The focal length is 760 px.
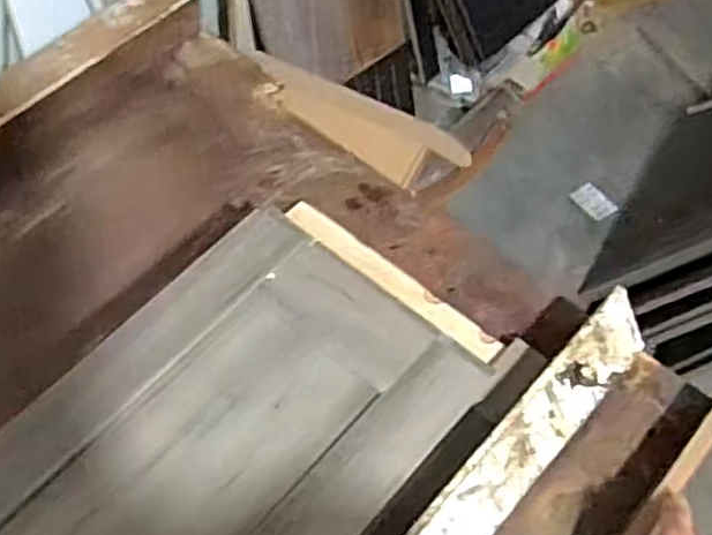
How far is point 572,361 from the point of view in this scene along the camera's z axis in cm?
80.5

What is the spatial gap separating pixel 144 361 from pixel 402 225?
367 mm

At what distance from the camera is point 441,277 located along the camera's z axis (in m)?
0.85

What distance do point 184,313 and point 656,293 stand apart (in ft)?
4.70

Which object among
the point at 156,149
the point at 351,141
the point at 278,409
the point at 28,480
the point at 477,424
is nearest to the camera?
the point at 28,480

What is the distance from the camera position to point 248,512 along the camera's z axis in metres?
0.59

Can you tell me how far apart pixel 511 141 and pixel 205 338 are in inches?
66.36

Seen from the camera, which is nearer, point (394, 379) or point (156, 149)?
point (394, 379)

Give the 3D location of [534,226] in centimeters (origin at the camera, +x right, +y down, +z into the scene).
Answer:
(45.1, -9.8, 210.1)

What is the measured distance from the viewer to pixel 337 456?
0.63 metres

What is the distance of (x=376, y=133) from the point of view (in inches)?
55.39

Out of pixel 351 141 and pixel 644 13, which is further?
pixel 644 13

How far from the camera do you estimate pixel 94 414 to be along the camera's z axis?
61.0 cm

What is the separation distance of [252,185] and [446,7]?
1435 millimetres

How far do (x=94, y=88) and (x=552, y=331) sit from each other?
59.6 centimetres

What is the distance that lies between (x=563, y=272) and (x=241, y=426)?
135.4 cm

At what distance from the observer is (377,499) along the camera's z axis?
2.023 feet

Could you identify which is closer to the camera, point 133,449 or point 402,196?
point 133,449

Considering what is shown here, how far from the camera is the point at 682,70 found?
8.483ft

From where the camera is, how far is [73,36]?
995 mm

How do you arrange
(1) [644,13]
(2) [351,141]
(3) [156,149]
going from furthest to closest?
(1) [644,13] > (2) [351,141] > (3) [156,149]

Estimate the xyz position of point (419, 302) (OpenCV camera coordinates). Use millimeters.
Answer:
(61, 38, 801)

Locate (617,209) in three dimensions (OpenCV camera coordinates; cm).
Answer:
(67.7, -14.4, 218.4)
